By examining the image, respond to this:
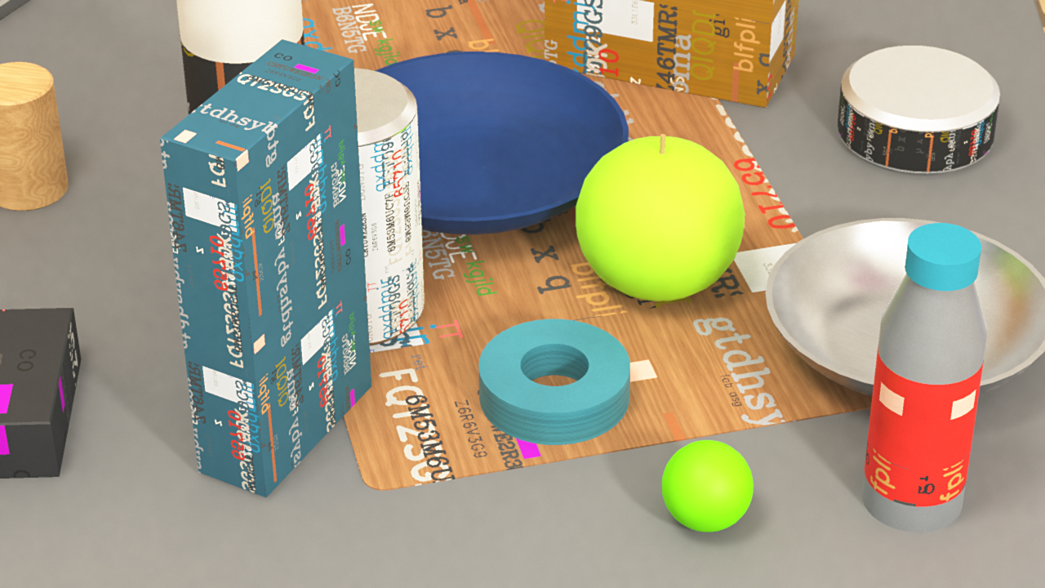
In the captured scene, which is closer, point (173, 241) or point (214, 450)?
point (173, 241)

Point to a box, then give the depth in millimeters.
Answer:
(270,262), 973 millimeters

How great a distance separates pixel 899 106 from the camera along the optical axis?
1229 millimetres

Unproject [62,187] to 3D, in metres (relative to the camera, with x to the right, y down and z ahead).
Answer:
(-0.243, -0.056, 1.223)

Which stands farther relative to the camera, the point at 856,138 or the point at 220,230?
the point at 856,138

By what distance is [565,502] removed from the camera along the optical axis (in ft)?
3.378

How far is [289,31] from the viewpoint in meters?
1.116

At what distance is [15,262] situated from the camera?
46.40 inches

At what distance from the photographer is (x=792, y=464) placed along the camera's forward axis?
1.050 metres

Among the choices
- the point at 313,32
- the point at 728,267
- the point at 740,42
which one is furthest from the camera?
the point at 313,32

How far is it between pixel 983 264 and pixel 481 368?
0.257 meters

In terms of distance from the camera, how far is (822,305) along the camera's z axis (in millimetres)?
1131

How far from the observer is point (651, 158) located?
43.82 inches

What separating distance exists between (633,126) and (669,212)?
0.187 metres

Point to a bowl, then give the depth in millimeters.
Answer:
[504,138], 1261 millimeters

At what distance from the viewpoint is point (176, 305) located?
3.770 feet

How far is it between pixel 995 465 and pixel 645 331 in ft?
0.603

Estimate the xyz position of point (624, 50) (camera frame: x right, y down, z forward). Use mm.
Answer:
(58, -137, 1303)

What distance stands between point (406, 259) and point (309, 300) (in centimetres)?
9.7
